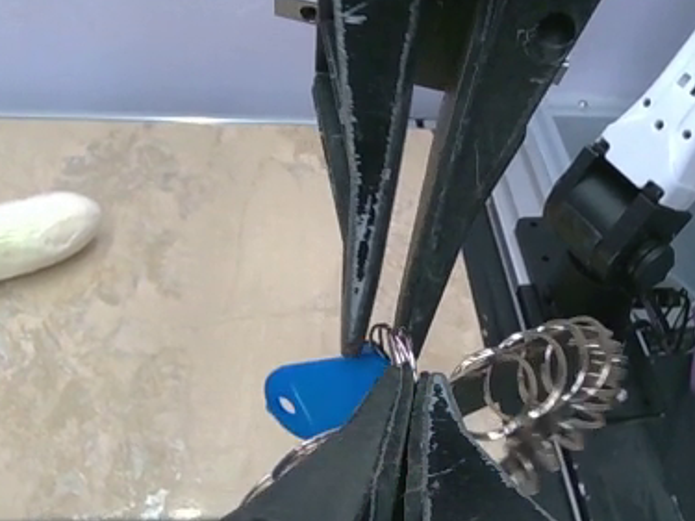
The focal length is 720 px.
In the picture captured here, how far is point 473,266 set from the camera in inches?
23.47

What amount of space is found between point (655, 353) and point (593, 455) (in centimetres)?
10.6

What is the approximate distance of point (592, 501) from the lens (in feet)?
1.49

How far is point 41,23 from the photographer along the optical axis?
0.68m

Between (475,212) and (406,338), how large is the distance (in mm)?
32

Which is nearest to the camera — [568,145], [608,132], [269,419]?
[608,132]

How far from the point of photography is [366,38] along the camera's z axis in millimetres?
138

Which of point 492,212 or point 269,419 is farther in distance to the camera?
point 492,212

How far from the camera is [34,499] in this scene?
0.45 m

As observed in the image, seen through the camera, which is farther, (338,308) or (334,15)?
(338,308)

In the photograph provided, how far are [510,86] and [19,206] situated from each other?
0.48m

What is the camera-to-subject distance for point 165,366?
51.4cm

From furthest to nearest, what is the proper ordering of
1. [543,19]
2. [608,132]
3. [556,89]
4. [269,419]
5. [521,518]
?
[556,89] > [269,419] > [608,132] > [543,19] > [521,518]

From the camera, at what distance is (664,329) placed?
54.2 cm

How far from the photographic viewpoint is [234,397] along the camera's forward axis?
1.641ft

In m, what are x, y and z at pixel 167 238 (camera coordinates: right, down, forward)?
(-0.139, -0.017, 0.594)

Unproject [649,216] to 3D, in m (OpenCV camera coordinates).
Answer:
(0.186, -0.028, 0.425)

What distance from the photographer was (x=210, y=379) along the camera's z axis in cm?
50.9

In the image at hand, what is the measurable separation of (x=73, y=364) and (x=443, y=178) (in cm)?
42.7

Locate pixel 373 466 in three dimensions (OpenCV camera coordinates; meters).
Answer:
(0.004, 0.026, 0.093)

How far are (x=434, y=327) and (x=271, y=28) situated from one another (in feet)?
1.07

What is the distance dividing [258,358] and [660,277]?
284mm
